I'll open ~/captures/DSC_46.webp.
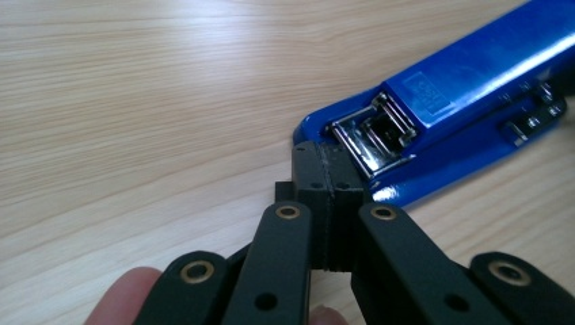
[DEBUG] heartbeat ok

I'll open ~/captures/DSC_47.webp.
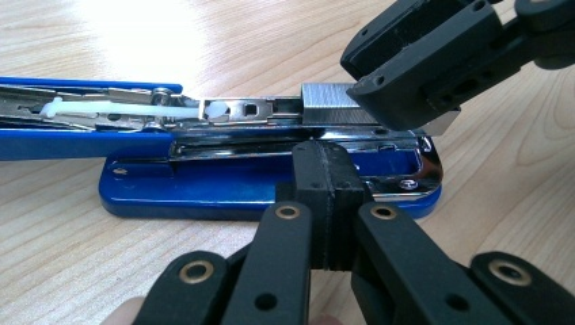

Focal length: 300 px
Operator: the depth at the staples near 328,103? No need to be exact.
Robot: 4 inches.
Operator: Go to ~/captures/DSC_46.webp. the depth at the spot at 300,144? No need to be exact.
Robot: 4 inches.
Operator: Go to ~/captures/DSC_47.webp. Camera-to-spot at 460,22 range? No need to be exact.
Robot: 3 inches.
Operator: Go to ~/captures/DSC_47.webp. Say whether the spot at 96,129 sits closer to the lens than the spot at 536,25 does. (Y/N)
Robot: N.
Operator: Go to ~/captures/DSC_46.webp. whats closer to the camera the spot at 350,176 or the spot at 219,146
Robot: The spot at 350,176.
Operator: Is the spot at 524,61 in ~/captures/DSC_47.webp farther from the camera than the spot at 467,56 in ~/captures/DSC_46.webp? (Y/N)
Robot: N.
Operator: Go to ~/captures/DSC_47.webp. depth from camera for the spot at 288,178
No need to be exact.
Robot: 4 inches.
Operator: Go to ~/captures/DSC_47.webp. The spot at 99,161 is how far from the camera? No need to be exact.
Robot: 5 inches.
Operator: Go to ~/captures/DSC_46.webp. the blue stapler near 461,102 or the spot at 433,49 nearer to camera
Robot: The blue stapler near 461,102.
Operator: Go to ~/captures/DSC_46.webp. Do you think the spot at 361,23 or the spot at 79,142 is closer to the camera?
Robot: The spot at 79,142.
